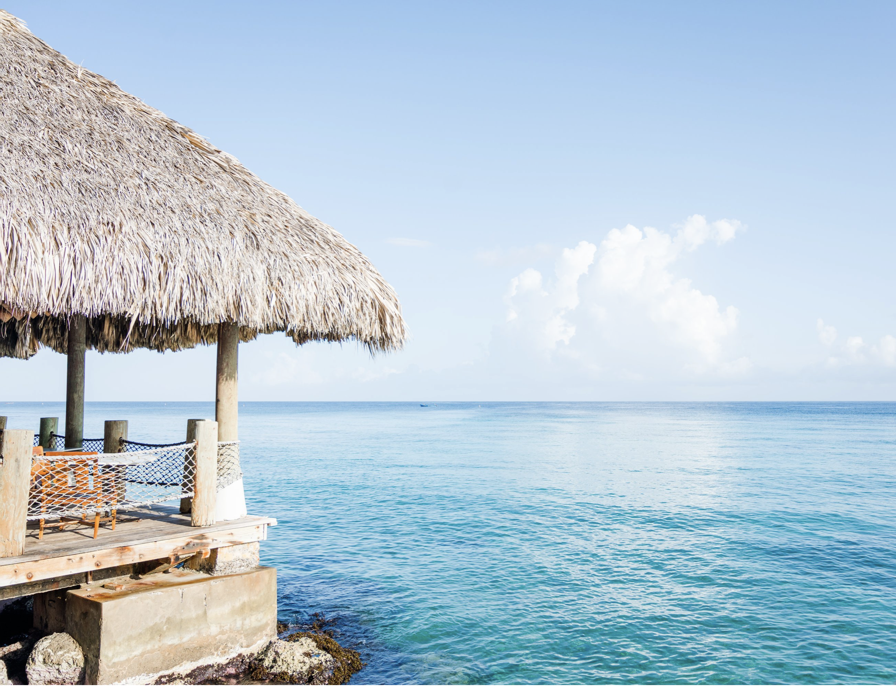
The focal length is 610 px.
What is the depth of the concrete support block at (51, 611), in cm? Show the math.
Edges: (50, 591), (49, 633)
True size ≈ 33.4 cm
Size in the image = sqrt((50 - 49)^2 + (633 - 591)^2) = 42 px
Distance = focal length * true size / size in the image = 610 * 33.4 / 42 = 485.1 cm
